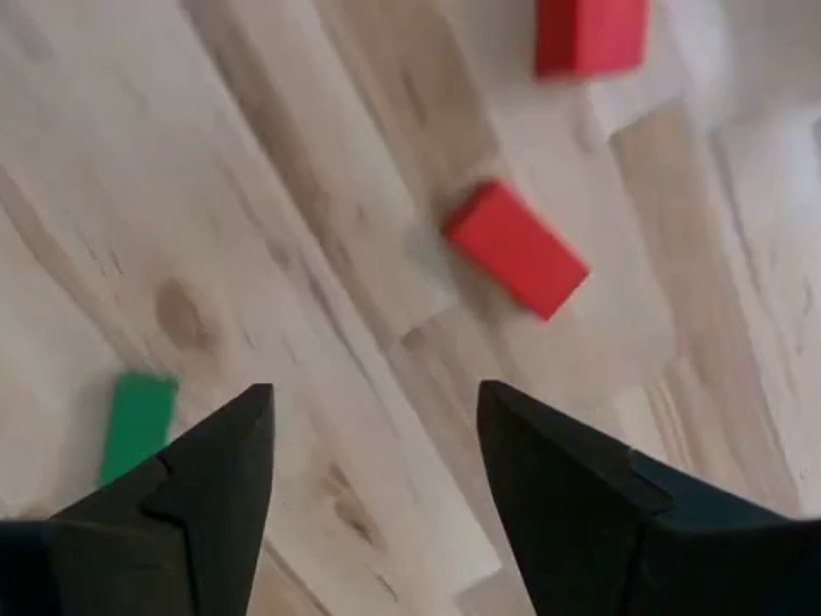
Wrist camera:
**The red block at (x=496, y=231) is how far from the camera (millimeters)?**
About 230 mm from the camera.

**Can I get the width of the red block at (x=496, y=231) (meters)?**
The red block at (x=496, y=231): about 0.030 m.

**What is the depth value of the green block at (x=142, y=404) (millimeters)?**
Close to 234 mm.

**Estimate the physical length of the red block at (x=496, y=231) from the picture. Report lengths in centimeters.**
Approximately 6.2 cm.

